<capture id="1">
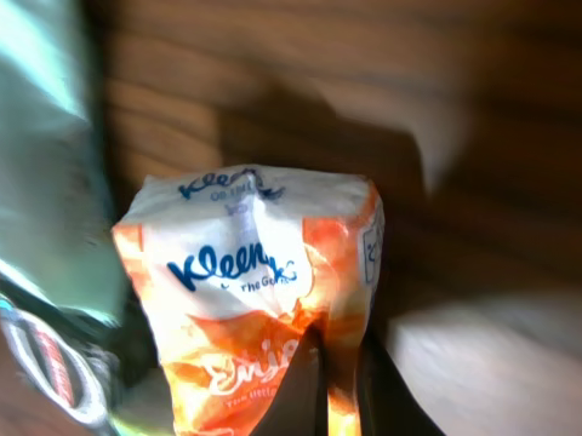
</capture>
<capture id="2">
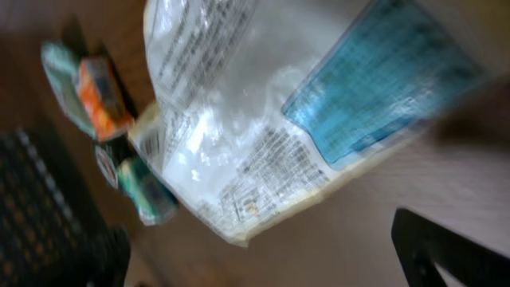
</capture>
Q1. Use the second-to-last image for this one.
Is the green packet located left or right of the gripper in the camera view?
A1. Left.

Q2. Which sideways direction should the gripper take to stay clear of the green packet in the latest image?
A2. Right.

